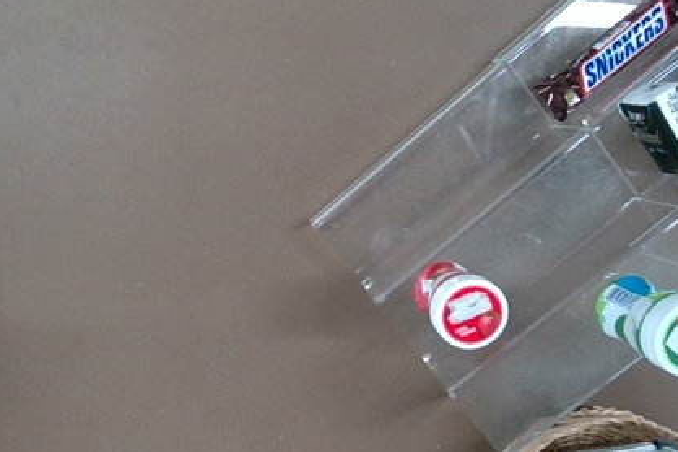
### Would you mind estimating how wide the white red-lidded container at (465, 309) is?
0.048 meters.

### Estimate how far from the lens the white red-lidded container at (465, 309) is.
0.422 meters.

